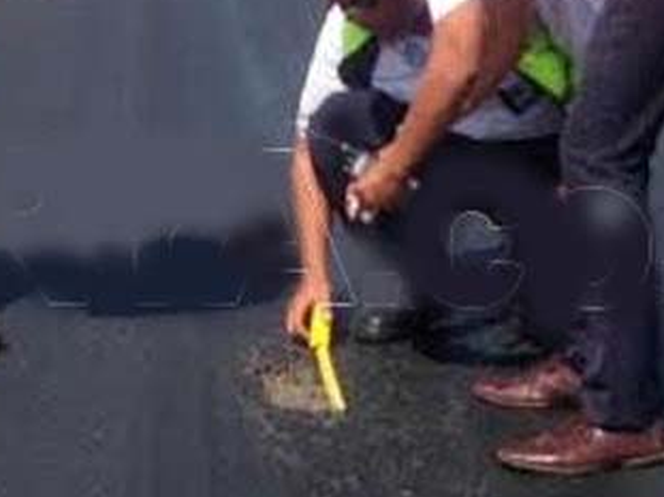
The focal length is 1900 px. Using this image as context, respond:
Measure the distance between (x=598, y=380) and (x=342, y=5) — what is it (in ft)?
3.41

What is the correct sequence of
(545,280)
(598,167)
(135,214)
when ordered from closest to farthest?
(598,167) → (545,280) → (135,214)

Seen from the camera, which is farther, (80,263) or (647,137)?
(80,263)

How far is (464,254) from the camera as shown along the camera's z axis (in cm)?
546

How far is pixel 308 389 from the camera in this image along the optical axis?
4.85m

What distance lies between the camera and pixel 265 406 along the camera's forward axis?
15.4 feet

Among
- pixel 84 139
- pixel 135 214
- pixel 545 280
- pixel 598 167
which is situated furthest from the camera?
pixel 84 139

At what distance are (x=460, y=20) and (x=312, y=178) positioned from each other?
114 centimetres

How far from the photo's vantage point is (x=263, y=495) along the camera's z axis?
412 cm

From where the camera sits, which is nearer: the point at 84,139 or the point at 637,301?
the point at 637,301

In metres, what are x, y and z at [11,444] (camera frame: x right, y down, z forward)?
(-0.75, 0.46, 4.41)

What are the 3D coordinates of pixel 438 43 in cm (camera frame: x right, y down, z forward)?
(22, -43, 395)

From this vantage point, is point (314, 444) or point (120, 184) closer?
point (314, 444)

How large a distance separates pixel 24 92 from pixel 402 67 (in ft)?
12.6

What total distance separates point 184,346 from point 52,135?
252cm

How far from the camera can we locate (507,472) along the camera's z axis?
4.33m

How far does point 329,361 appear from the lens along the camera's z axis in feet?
16.3

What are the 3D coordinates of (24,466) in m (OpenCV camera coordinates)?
(-0.70, 0.49, 4.29)

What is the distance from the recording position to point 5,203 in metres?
6.34

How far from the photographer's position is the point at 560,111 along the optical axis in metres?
4.78

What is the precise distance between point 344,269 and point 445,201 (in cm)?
77

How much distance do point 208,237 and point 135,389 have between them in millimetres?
1275

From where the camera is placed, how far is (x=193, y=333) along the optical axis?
527 cm
